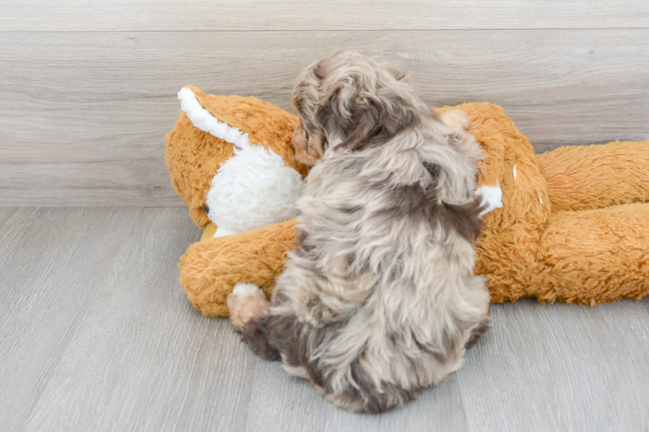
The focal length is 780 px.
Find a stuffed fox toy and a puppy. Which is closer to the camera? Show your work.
Stuffed fox toy: at (521, 231), depth ≈ 71.6 cm
Puppy: at (373, 243), depth ≈ 60.7 cm
Depths: 60.7 < 71.6
Answer: puppy
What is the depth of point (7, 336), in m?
0.704
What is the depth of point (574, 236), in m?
0.721
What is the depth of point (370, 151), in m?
0.642
